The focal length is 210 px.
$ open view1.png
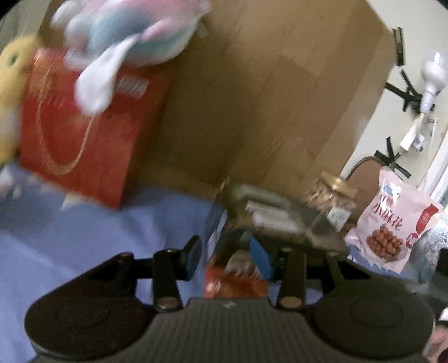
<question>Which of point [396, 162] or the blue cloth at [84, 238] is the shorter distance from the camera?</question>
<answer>the blue cloth at [84, 238]</answer>
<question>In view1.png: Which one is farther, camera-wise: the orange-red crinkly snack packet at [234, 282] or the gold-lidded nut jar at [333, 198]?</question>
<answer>the gold-lidded nut jar</answer>
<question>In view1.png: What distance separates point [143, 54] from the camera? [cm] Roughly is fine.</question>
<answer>18cm</answer>
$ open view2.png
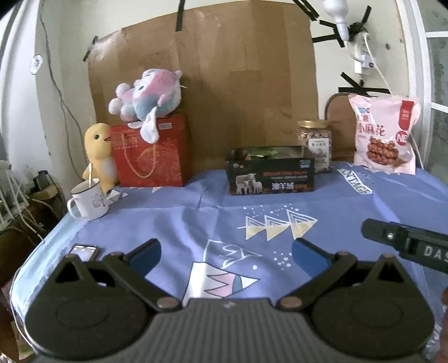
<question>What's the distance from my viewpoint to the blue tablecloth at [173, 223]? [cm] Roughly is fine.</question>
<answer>41cm</answer>
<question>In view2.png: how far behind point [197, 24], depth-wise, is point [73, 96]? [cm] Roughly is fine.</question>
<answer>10cm</answer>
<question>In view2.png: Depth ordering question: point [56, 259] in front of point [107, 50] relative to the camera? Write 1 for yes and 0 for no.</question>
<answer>1</answer>
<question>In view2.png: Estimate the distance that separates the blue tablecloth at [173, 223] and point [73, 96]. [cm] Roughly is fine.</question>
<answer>67cm</answer>
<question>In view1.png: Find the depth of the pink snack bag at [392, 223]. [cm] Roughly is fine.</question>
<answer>40cm</answer>
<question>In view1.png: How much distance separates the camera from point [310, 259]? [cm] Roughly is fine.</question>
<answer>10cm</answer>
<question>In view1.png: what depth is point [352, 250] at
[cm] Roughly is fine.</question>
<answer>45cm</answer>
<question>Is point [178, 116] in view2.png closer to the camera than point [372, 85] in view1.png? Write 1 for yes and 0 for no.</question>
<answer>0</answer>
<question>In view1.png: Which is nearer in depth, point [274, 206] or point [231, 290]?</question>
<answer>point [231, 290]</answer>
